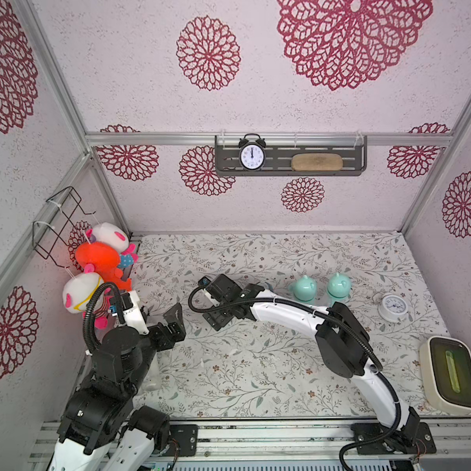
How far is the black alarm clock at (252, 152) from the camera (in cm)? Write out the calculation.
Real size ≈ 12.9 cm
Edges: (252, 132), (252, 171)
Size in pixels = 171 − 132 = 39 px
Focal length ≈ 290 px
Depth = focal length × real size / size in pixels = 290 × 12.9 / 39 = 95.9 cm
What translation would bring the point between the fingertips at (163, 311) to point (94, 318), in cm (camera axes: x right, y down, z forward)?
-8.4, -1.2, -14.1
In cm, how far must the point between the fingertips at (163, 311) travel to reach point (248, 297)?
20.2
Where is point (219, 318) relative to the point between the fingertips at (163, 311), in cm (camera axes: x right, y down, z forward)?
11.3, 4.8, 16.2
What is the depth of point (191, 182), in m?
1.093
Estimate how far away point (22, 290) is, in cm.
71.5
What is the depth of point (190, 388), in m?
0.845
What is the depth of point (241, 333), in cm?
95.3
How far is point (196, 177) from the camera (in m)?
1.075
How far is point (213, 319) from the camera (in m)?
0.854
